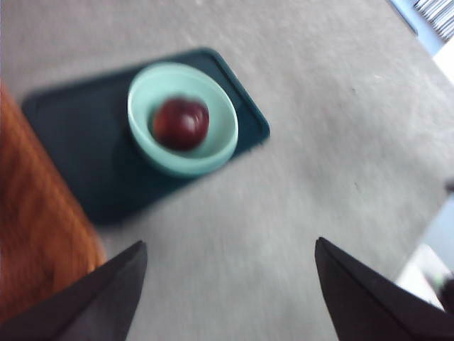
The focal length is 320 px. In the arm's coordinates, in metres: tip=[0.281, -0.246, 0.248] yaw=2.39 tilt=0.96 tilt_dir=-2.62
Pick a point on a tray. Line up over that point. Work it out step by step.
Tray: at (78, 120)
Where the gripper would land: (143, 319)
Error right in the image ≈ -0.098 m
Error up in the image ≈ 0.193 m
Image right, in the arm's axes = (cos(yaw), sin(yaw)) = (cos(2.39), sin(2.39)) = (-0.731, 0.683)
Image up, in the arm's axes = (-sin(yaw), cos(yaw)) = (-0.683, -0.731)
Move = error right × image right + error up × image up = -0.098 × (-0.731, 0.683) + 0.193 × (-0.683, -0.731) = (-0.060, -0.208) m
Goal = tip + move = (0.281, -0.246) + (-0.060, -0.208) = (0.221, -0.454) m
Length of the move = √((-0.060)² + (-0.208)²) = 0.216 m
Lined up already (within 0.02 m)? 0.216 ≥ 0.02, so no
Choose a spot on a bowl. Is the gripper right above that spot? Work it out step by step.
Bowl: at (161, 82)
Where the gripper would land: (143, 319)
Error right in the image ≈ -0.021 m, after correcting for the viewing angle (in raw pixels, the point is right of the landing spot)
Error up in the image ≈ 0.241 m
Image right, in the arm's axes = (cos(yaw), sin(yaw)) = (cos(2.39), sin(2.39)) = (-0.731, 0.683)
Image up, in the arm's axes = (-sin(yaw), cos(yaw)) = (-0.683, -0.731)
Move = error right × image right + error up × image up = -0.021 × (-0.731, 0.683) + 0.241 × (-0.683, -0.731) = (-0.149, -0.191) m
Goal = tip + move = (0.281, -0.246) + (-0.149, -0.191) = (0.132, -0.437) m
Length of the move = √((-0.149)² + (-0.191)²) = 0.242 m
Lined up (within 0.02 m)? 0.242 ≥ 0.02, so no
